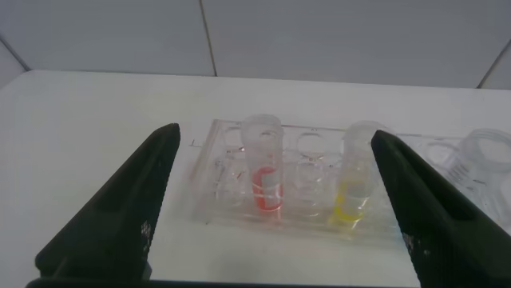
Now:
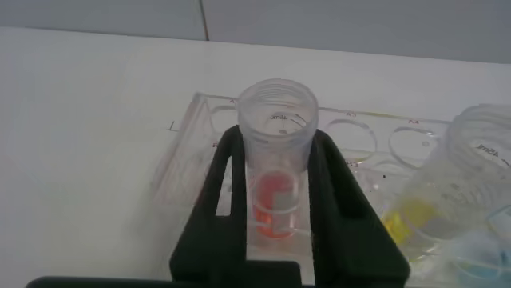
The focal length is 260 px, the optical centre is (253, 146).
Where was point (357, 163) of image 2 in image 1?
[319, 163]
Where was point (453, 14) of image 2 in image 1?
[387, 52]
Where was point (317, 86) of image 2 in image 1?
[292, 109]
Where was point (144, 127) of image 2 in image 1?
hidden
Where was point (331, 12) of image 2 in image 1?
[300, 53]
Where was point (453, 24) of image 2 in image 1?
[389, 59]
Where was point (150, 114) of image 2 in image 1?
hidden
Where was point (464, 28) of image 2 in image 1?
[397, 61]
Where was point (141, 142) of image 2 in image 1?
hidden
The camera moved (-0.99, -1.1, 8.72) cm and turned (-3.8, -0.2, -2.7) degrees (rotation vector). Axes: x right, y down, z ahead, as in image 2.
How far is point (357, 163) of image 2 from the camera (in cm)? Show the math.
Same point in image 1: (319, 163)
Lens distortion: small
With the camera's turn undone = (319, 163) rotated by (3.8, 0.2, 2.7) degrees = (319, 149)
Parallax in x = 319 - 357 = -38 px
Pixels from centre = 319 - 253 = 66 px
Depth = (focal length * move right - pixels from centre * move ahead) / parallax = (260 * (-0.99) - 66 * 8.72) / (-38) = (-257.4 - 575.52) / (-38) = -832.92 / (-38) = 21.9 cm
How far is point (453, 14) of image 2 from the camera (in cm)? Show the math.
Same point in image 1: (387, 52)
Lens distortion: small
With the camera's turn undone = (387, 52) rotated by (3.8, 0.2, 2.7) degrees = (396, 39)
Parallax in x = 396 - 453 = -57 px
Pixels from centre = 396 - 253 = 143 px
Depth = (focal length * move right - pixels from centre * move ahead) / parallax = (260 * (-0.99) - 143 * 8.72) / (-57) = (-257.4 - 1246.96) / (-57) = -1504.36 / (-57) = 26.4 cm
